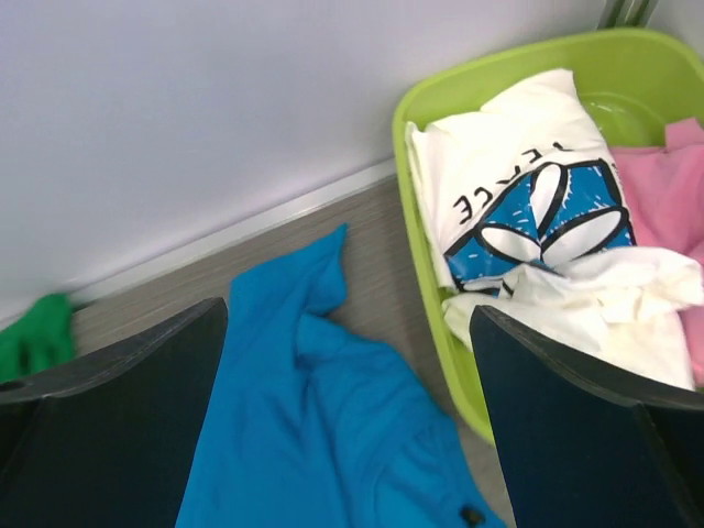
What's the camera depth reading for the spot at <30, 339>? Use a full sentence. From the lens, the spot at <30, 339> is about 46.3 cm away.
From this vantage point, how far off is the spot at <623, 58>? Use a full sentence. From where the picture was taken, the spot at <623, 58> is about 41.2 cm away.
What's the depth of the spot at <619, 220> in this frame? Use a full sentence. Along the camera's viewing axis, the spot at <619, 220> is 37.6 cm out.
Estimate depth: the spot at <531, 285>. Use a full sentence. Looking through the camera, the spot at <531, 285> is about 31.5 cm away.
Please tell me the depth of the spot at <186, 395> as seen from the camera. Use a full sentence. The camera is separated from the spot at <186, 395> by 11.7 cm.
